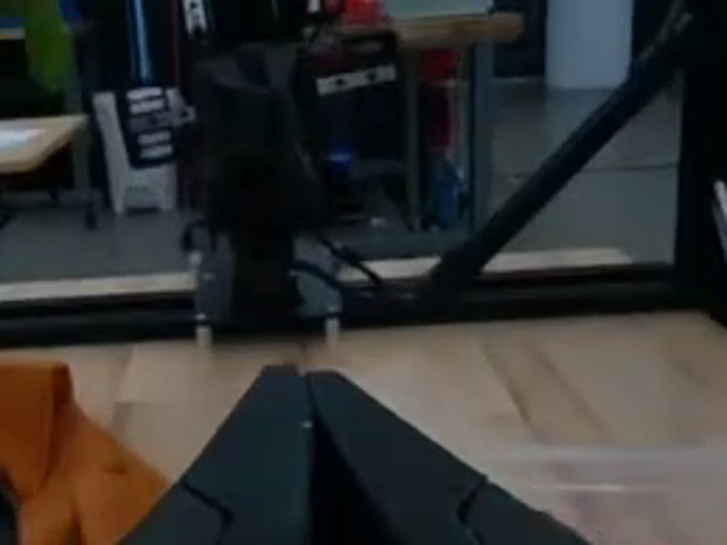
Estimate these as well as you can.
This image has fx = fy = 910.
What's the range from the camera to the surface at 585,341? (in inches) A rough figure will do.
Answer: Maybe 29 in.
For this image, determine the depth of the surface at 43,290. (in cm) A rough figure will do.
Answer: Somewhere near 90 cm.
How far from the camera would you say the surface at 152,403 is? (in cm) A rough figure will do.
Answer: 65 cm or so.
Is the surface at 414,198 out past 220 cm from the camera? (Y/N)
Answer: Y
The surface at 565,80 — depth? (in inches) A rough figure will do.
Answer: Close to 206 in.
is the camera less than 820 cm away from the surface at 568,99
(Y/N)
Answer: Y
